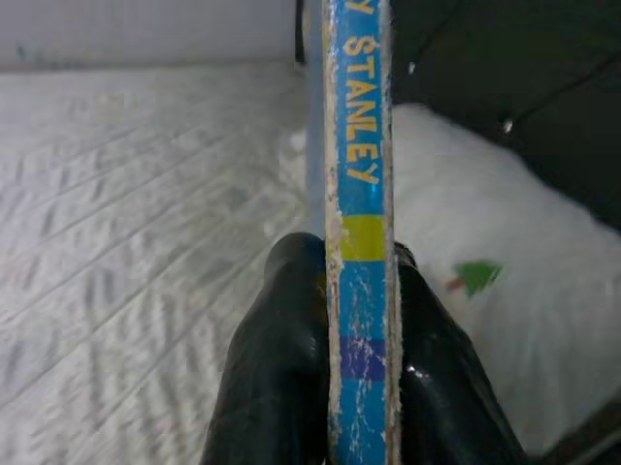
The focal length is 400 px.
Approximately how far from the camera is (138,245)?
0.611m

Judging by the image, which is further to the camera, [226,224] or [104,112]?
[104,112]

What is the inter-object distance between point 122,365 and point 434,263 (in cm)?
37.4

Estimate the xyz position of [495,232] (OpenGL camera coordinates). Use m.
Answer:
(0.201, 0.001, -0.438)

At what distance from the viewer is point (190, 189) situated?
0.745m

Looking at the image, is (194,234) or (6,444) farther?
(194,234)

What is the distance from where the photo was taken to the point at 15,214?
2.126ft

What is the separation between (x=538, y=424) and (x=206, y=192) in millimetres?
615

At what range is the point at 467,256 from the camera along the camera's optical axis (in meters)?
0.427

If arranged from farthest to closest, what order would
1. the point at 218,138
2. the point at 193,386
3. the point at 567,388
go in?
the point at 218,138
the point at 193,386
the point at 567,388

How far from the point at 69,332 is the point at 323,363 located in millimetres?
529

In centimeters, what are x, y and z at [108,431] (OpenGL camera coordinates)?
(-20.9, -20.1, -39.4)

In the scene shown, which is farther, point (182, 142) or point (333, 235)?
point (182, 142)

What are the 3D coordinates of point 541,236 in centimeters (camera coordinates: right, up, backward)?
(25.1, -0.4, -43.4)

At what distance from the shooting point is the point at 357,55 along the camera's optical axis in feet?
0.205

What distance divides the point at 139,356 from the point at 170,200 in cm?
32.9

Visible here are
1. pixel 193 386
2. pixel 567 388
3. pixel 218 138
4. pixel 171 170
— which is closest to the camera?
pixel 567 388

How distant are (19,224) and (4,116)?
473mm

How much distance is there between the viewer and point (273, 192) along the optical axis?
0.760 metres

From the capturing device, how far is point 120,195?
0.713m

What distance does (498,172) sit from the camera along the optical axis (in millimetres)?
513

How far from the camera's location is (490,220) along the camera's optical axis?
0.449 meters

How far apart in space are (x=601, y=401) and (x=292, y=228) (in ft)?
1.532
